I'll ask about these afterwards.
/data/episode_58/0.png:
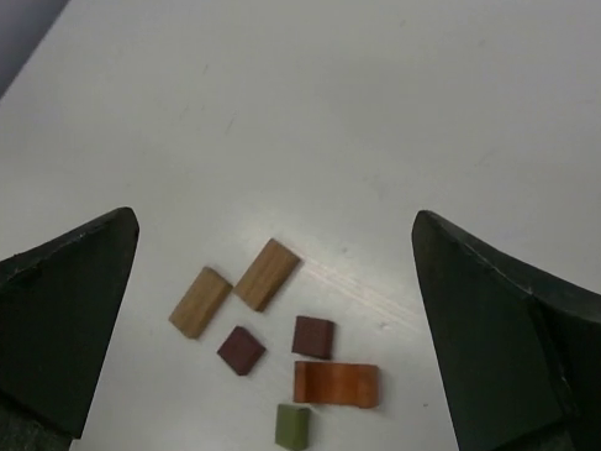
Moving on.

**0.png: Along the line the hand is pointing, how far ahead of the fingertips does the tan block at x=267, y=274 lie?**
0.114 metres

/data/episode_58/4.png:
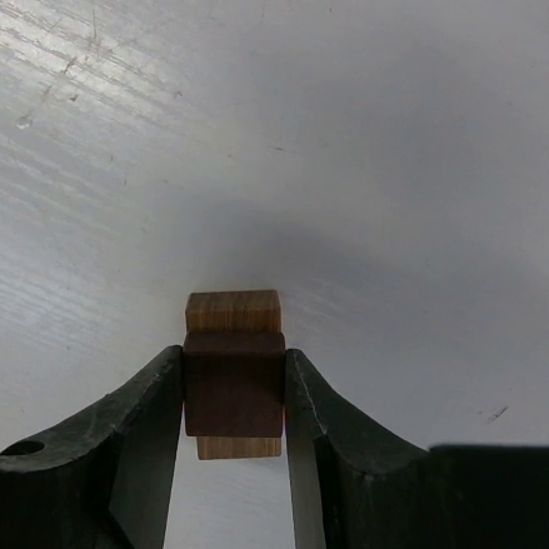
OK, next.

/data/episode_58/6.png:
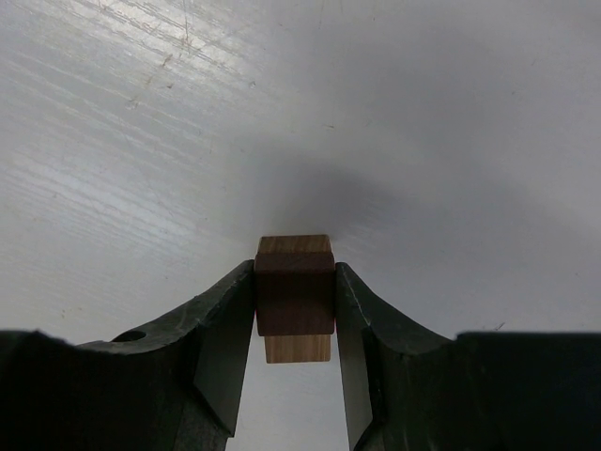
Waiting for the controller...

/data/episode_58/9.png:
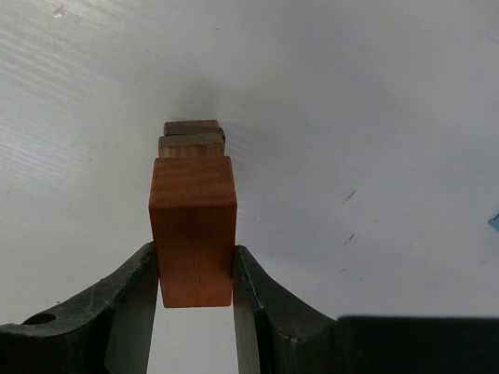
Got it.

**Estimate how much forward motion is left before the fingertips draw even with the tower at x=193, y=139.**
0.050 metres

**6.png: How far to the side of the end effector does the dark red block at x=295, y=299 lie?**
right: 0.001 metres

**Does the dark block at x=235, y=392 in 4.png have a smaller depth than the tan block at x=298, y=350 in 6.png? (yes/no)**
yes

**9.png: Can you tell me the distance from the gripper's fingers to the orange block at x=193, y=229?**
0.022 metres

